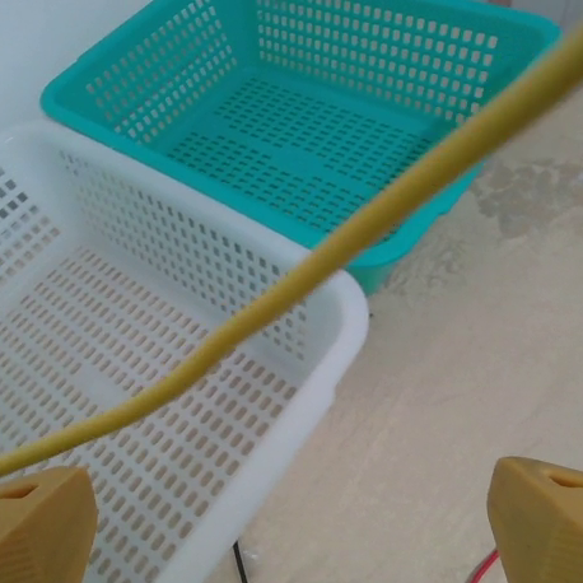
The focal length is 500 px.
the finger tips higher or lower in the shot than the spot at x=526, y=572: higher
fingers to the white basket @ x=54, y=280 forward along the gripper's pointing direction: 332 mm
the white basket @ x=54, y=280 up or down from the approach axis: down
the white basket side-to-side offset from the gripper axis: left by 206 mm
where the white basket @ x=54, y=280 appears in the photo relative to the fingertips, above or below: above
